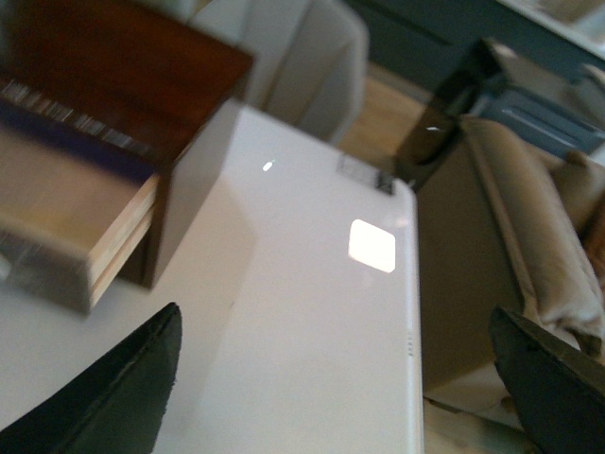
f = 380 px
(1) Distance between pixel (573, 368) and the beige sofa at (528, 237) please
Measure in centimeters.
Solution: 121.8cm.
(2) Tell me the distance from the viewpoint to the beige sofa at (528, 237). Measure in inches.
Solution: 44.1in.
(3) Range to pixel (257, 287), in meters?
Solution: 0.535m.
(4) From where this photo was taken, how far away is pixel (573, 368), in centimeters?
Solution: 7.4cm.
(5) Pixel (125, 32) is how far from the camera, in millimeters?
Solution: 402mm.
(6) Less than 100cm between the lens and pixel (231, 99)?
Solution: Yep.
